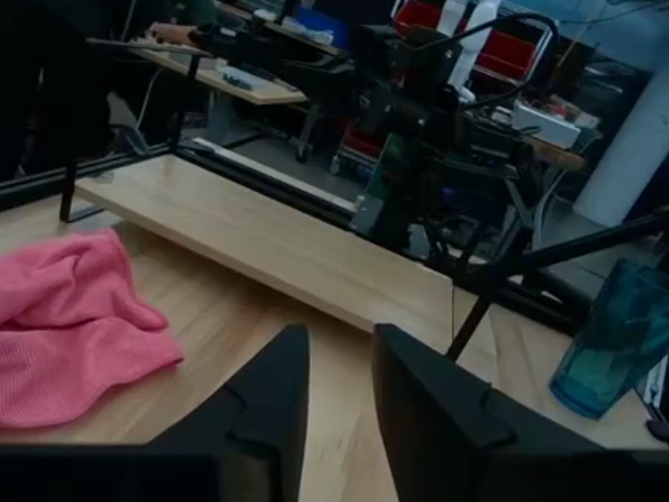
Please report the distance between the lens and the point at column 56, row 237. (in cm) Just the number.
46.2
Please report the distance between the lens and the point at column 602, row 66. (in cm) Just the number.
393.7
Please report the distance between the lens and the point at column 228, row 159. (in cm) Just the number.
83.4
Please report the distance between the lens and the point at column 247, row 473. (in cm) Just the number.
4.3
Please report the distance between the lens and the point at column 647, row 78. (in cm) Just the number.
389.7
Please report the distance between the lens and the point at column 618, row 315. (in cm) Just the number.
52.5
